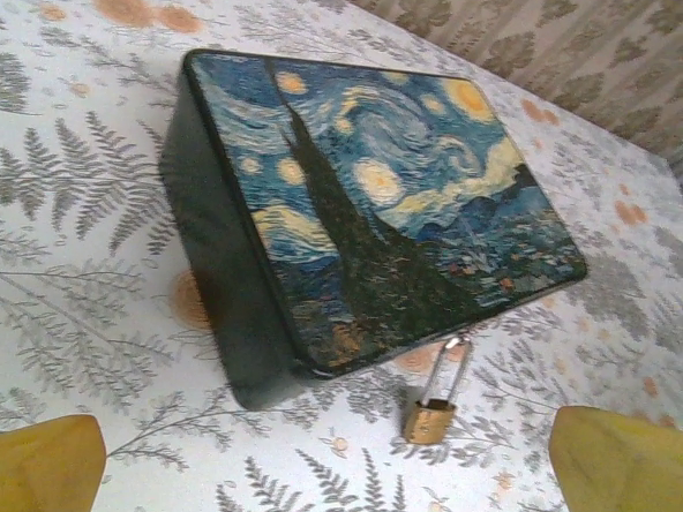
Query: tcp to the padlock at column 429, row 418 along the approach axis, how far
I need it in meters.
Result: 0.136
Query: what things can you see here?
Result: a painted box, a small brass padlock, a patterned tablecloth, yellow gripper fingers
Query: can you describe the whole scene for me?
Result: a dark box with a swirly starry night painting on its lid sits on a pale cloth printed with grey ferns and orange flowers. a small brass padlock hangs at its front edge, and two yellow gripper fingertips poke in at the bottom corners. there's a beige and brown patterned surface in the top right.
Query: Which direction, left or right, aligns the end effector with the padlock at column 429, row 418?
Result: right
